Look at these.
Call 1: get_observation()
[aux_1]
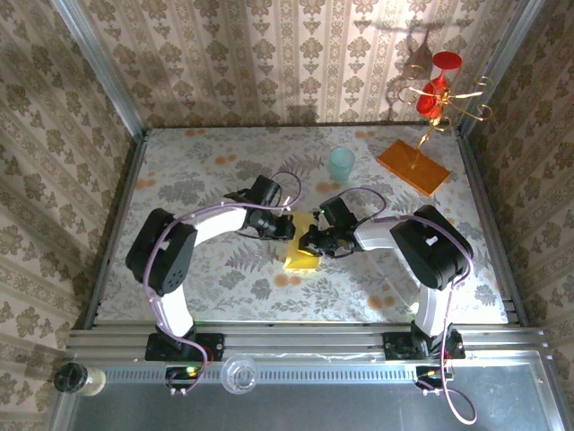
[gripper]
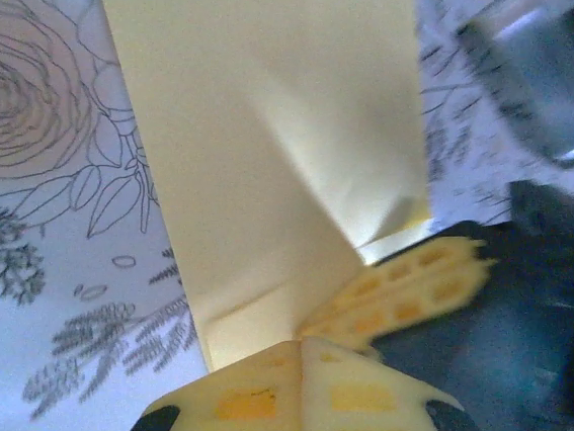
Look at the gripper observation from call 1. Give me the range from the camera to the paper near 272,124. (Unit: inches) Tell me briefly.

Maybe 4.5 inches.

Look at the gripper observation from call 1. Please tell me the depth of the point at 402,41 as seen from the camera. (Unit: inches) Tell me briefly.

It's 5.2 inches away.

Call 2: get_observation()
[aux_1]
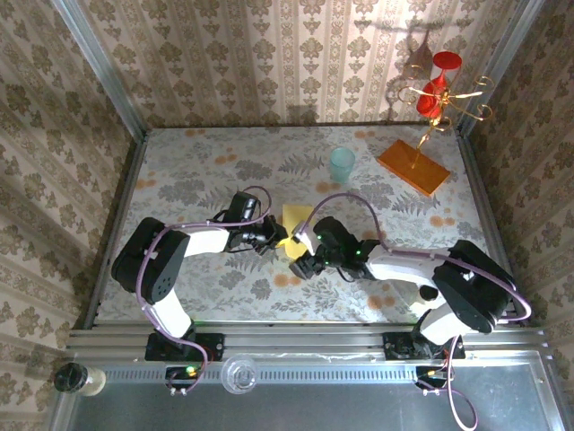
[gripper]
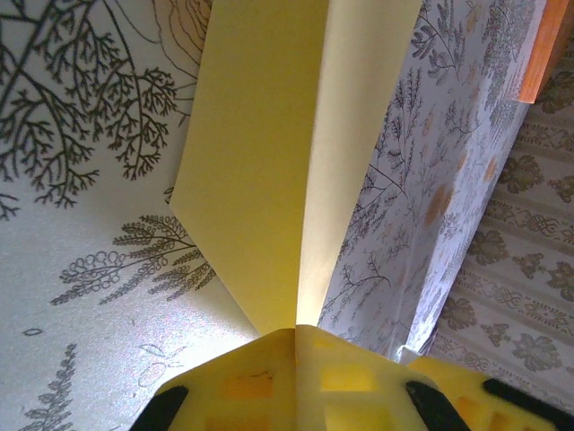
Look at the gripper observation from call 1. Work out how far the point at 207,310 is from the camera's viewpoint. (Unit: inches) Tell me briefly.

I'd estimate 4.5 inches.

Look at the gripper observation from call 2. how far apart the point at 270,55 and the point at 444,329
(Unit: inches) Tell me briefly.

Roughly 29.0 inches in a straight line.

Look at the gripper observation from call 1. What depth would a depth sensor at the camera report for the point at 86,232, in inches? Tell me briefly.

It's 3.7 inches away.

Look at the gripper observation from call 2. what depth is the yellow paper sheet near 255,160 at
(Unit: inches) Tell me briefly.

Looks like 3.1 inches.

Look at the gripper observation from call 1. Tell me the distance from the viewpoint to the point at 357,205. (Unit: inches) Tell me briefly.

The camera is 5.4 inches from the point at 357,205.

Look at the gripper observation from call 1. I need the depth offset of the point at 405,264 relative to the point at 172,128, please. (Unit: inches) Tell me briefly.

It's 1.0 inches deeper.

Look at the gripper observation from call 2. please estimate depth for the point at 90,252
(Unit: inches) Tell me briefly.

2.9 inches from the camera.

